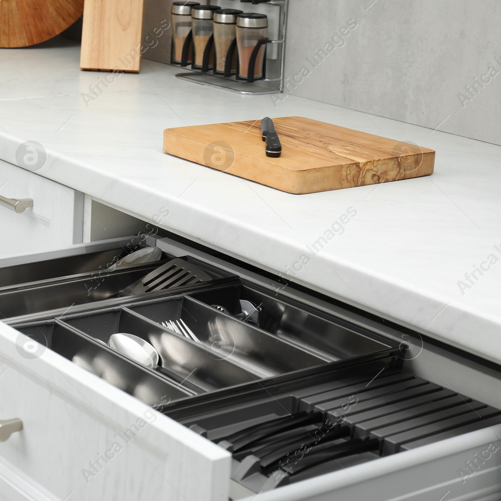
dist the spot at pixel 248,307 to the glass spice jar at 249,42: 0.70 metres
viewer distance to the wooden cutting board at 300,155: 1.58 metres
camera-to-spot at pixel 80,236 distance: 1.68 metres
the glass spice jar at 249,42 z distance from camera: 2.13 metres
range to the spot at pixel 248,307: 1.58 metres
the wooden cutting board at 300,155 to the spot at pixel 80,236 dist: 0.32 metres
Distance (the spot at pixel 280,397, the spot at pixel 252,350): 0.16 metres
